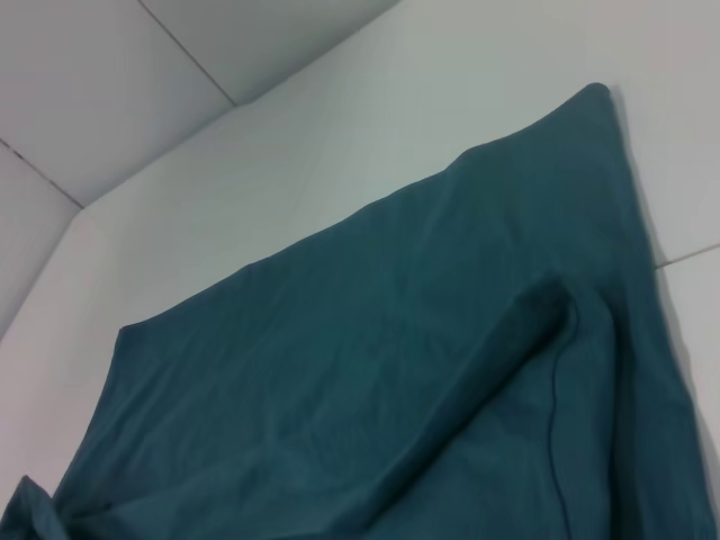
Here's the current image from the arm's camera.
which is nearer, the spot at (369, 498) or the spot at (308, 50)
The spot at (369, 498)

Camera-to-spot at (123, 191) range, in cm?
Around 114.1cm

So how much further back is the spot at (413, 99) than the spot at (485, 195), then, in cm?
Around 18.4cm

